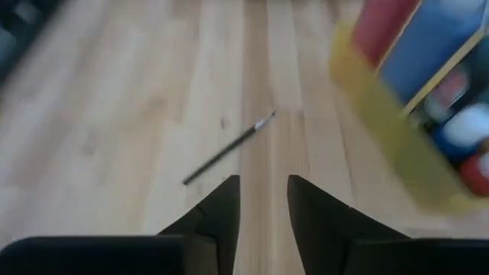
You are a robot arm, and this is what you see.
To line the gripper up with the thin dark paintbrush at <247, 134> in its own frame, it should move 0.9 cm to the left and 4.0 cm down.
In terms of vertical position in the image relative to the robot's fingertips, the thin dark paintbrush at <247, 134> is further up.
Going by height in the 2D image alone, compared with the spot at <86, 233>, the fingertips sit higher.
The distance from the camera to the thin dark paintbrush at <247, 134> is 29.8 cm.
